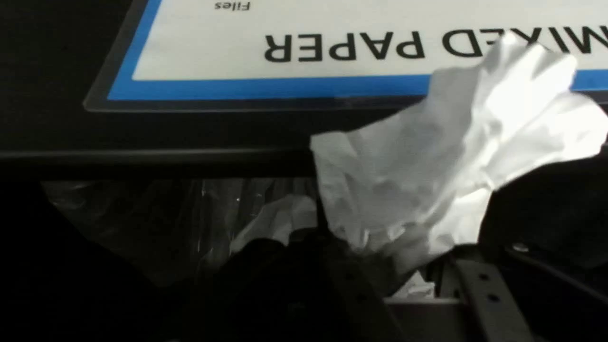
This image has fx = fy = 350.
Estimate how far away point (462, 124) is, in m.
0.098
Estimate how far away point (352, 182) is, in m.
0.113
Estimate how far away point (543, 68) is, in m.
0.097
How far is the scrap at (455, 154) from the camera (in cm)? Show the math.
True size ≈ 8.2 cm
Edges: (328, 228), (570, 89)
Size in the image = sqrt((570 - 328)^2 + (228 - 89)^2) = 279 px
Distance from the camera = focal length * true size / size in the image = 350 * 8.2 / 279 = 10.3 cm
